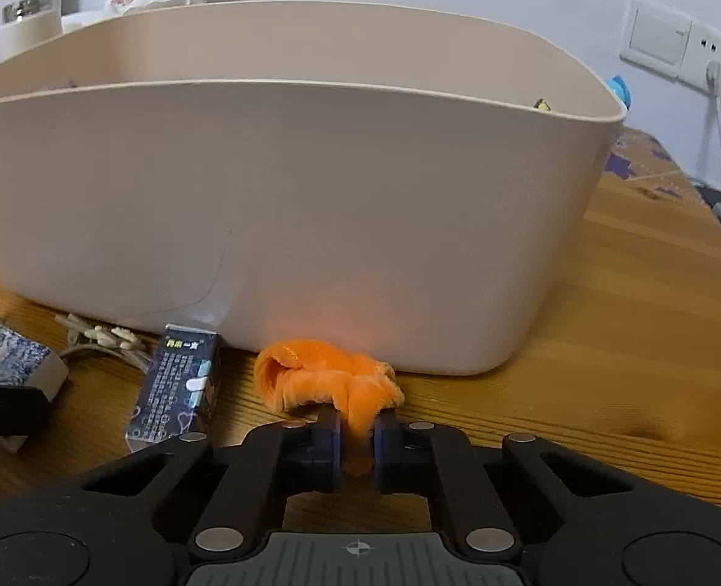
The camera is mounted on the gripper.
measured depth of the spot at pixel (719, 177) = 49 cm.
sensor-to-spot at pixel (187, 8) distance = 26 cm.
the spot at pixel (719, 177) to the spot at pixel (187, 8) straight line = 68 cm.
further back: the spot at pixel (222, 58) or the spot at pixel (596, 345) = The spot at pixel (222, 58).
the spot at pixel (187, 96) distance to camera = 10 cm.
